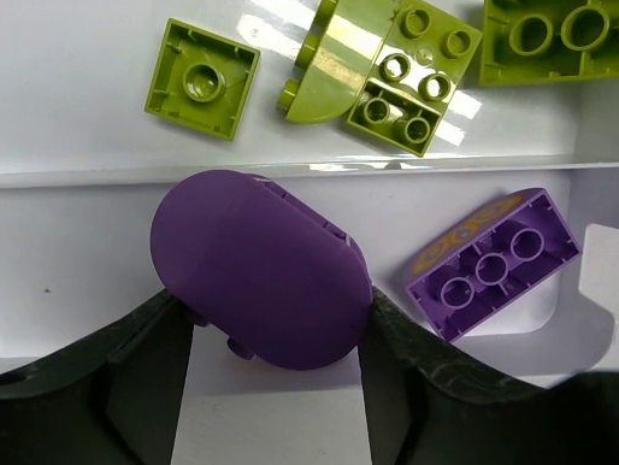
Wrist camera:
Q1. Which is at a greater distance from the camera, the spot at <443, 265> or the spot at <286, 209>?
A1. The spot at <443, 265>.

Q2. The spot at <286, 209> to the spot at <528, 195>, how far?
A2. 0.106 metres.

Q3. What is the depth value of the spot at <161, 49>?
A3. 0.155 metres.

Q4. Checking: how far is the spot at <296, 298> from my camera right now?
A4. 0.128 metres.

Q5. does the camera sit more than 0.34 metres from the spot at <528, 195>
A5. No.

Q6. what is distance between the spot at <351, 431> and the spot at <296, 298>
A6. 0.124 metres.

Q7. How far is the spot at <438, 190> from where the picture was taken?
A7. 0.197 metres.

